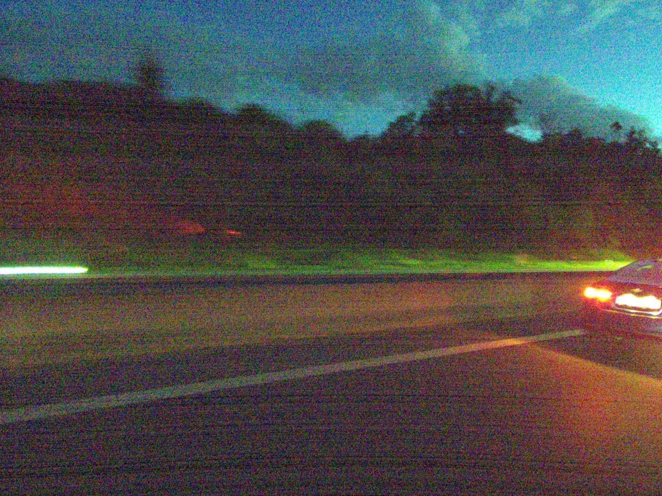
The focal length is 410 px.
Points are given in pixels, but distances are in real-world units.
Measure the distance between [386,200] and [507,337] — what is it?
105ft

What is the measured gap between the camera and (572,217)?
57.3 m

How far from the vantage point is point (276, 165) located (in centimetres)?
4207

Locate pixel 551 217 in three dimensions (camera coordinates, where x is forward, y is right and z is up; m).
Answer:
(46.96, 26.29, 3.55)

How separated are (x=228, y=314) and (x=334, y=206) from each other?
32424 mm

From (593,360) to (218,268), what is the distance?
21427 mm

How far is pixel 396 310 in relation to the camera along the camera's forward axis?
755 cm

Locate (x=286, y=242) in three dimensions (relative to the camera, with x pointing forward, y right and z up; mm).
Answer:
(30760, -3310, 420)

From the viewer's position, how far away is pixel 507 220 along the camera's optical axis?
43.6m

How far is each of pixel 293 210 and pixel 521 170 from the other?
156 feet

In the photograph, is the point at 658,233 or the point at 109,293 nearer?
the point at 109,293

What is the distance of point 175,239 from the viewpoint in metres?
27.6

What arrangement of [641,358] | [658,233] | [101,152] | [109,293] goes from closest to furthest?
[641,358] → [109,293] → [101,152] → [658,233]

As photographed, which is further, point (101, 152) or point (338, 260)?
point (101, 152)

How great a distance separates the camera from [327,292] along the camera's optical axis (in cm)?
704

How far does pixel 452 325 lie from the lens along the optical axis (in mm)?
7983

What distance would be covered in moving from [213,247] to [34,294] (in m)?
23.0

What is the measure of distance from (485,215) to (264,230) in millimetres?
30261

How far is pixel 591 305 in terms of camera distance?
3.80 metres

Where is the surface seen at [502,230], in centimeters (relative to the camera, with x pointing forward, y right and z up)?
(4579, 1974, 189)

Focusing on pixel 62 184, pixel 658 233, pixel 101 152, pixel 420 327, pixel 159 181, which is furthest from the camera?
pixel 658 233

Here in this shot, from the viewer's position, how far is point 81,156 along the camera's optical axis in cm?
3266
